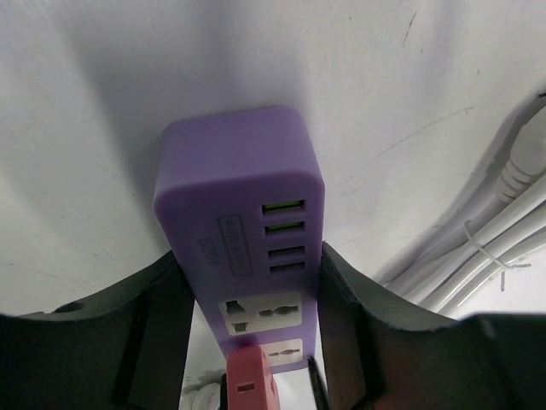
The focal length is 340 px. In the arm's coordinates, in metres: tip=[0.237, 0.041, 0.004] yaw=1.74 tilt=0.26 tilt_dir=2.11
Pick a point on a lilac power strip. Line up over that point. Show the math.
Lilac power strip: pixel (240, 198)
Going straight down, the gripper lands at: (258, 246)
Offset right in the picture: about -0.008 m
Offset up in the picture: about 0.057 m
Picture right, in the arm's axes = (cos(yaw), sin(yaw)) = (cos(1.74), sin(1.74)) = (-0.168, 0.986)
Picture up, in the arm's axes = (-sin(yaw), cos(yaw)) = (-0.986, -0.168)
Move = offset right * picture right + offset up * picture up = -0.008 * (-0.168, 0.986) + 0.057 * (-0.986, -0.168) = (-0.055, -0.017) m
New position = tip + move = (0.237, 0.041) + (-0.055, -0.017) = (0.182, 0.024) m
Distance to move = sqrt((-0.055)^2 + (-0.017)^2) = 0.058 m
Lined up already (within 0.02 m)? 0.058 >= 0.02, so no
